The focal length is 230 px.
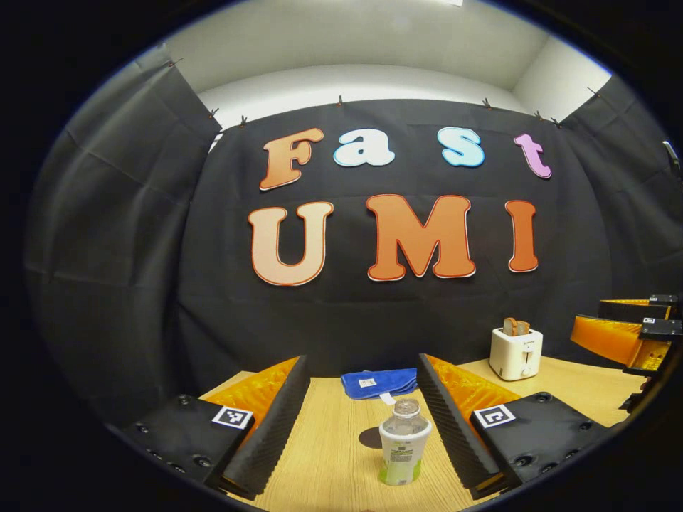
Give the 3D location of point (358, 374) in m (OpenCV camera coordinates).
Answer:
(0.049, 0.436, 0.645)

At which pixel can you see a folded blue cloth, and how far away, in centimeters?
(380, 383), 56.9 centimeters

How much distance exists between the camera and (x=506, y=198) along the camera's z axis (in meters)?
0.660

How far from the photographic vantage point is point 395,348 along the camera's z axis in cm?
66.8

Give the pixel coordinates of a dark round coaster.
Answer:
(371, 438)

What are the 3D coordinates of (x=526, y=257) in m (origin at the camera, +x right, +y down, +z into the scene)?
(0.684, 0.004, 0.639)

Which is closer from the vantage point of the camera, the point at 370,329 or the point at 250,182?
the point at 370,329

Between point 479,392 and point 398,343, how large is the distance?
0.648 metres

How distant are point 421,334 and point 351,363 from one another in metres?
0.253

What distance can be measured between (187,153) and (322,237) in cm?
86.6

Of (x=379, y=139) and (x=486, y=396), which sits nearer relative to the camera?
(x=486, y=396)

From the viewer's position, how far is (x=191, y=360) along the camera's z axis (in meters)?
0.680

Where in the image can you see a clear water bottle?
[403, 447]

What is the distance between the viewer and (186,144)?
0.787m

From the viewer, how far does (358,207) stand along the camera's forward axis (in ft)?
2.373

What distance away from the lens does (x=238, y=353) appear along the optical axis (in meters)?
0.693

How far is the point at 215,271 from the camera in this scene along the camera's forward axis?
0.733 m

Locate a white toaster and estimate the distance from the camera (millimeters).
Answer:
[515,352], 440 millimeters

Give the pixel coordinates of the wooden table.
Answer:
(325, 455)

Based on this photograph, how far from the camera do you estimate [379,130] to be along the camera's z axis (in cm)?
82.3

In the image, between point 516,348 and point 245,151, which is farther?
point 245,151

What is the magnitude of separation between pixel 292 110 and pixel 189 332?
1.291 m
